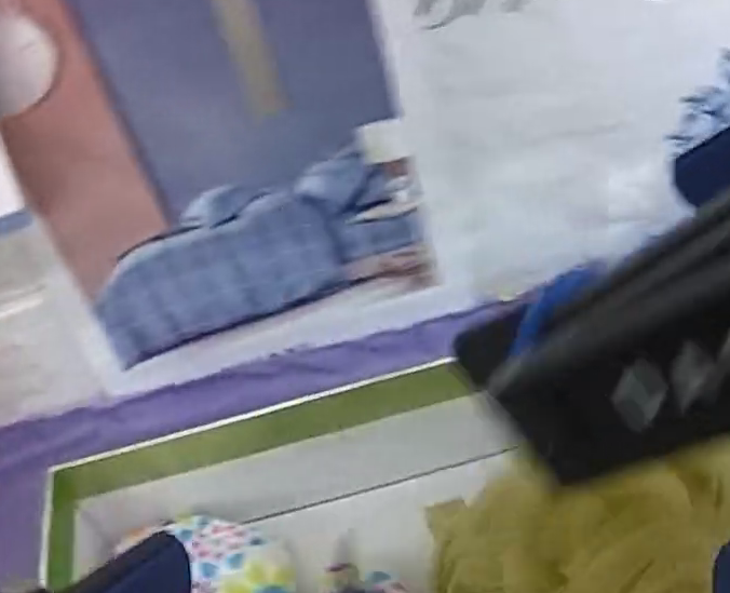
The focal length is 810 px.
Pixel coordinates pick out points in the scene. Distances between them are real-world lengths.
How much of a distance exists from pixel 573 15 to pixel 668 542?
0.25 metres

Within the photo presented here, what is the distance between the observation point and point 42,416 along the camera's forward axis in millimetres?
425

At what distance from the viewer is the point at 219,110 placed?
338 mm

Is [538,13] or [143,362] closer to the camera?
[538,13]

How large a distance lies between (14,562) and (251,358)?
16.9 cm

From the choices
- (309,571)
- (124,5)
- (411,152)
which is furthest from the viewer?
(411,152)

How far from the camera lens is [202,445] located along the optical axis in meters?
0.33

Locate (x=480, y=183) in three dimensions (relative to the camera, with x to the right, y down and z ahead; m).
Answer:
(0.057, -0.057, 0.399)

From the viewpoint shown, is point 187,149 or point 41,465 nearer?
point 187,149

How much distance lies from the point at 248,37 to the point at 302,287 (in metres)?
0.14

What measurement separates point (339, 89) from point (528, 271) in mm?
159

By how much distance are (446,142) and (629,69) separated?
0.10 metres

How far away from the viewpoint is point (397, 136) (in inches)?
14.15

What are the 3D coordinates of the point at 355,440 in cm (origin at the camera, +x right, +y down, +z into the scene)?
(-0.4, 6.2, 34.6)

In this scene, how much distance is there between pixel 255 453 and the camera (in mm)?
339

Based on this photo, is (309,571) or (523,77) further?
(523,77)

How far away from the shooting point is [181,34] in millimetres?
308

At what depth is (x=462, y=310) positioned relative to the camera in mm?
440

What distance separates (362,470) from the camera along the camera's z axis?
35.8cm

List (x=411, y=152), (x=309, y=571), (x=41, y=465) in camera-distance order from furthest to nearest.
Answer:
1. (x=41, y=465)
2. (x=411, y=152)
3. (x=309, y=571)

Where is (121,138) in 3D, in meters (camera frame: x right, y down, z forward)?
(-0.108, -0.070, 0.341)

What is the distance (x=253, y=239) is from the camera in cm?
38.9

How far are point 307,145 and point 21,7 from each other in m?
0.14
